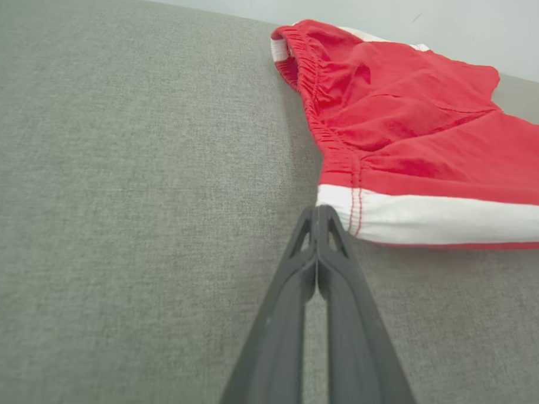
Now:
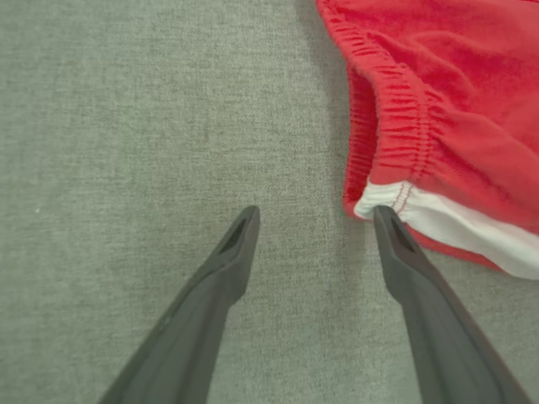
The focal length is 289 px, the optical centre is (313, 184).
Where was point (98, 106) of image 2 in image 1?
[121, 325]
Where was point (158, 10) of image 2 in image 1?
[181, 225]
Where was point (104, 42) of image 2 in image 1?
[131, 259]
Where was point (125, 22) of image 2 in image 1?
[152, 238]
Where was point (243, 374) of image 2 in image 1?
out of view
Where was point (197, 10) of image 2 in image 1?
[215, 223]
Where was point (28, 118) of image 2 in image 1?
[52, 340]
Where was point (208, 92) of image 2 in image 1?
[223, 303]
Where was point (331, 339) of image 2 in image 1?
out of view
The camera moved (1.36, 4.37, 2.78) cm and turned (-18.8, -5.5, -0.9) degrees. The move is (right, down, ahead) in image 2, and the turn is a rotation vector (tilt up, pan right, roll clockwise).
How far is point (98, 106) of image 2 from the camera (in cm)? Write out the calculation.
Same point in image 1: (121, 325)
Lens distortion: too large to triangulate
Estimated depth ≈ 10.3 cm
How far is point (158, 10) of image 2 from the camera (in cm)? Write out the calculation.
Same point in image 1: (181, 225)
Lens distortion: small
With the camera's turn undone = (181, 225) rotated by (18.8, 5.5, 0.9) degrees = (213, 128)
Disparity in y = 128 - 10 = 118 px
Pixels from centre = 128 - 184 = -56 px
Depth = (focal length × move down - pixels from centre × move ahead) / disparity = (289 × 4.37 - (-56) × 2.78) / 118 = (1262.93 - (-155.68)) / 118 = 1418.61 / 118 = 12.0 cm
